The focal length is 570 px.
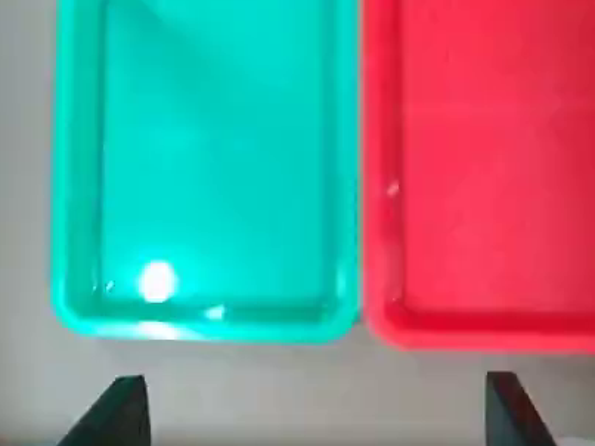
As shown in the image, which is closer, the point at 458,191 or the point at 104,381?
the point at 458,191

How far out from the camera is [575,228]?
42.6 centimetres

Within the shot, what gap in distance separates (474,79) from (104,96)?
0.33m

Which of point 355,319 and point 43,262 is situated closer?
point 355,319

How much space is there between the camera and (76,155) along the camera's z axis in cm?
50.8

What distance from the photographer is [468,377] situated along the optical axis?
0.45m

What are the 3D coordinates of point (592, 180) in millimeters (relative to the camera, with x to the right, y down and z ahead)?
(229, -32, 422)

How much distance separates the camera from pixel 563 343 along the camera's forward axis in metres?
0.41

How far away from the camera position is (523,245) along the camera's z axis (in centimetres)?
43.7

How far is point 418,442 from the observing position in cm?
46.2

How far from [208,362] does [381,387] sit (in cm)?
14.8

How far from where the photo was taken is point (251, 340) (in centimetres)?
46.3

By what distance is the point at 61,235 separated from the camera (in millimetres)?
504

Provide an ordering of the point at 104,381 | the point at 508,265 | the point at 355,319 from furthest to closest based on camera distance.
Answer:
the point at 104,381 > the point at 355,319 > the point at 508,265

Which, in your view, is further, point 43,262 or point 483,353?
point 43,262

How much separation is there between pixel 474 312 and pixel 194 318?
0.23m

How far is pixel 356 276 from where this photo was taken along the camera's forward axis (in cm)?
44.5

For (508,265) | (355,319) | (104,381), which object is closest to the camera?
(508,265)

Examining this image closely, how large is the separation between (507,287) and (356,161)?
0.15 meters

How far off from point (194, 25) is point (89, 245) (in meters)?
0.21

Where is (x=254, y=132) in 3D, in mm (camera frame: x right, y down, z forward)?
(-36, -78, 488)

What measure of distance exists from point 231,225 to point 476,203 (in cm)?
20.5

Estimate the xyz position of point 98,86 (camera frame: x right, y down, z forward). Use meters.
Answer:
(-0.178, -0.123, 0.522)
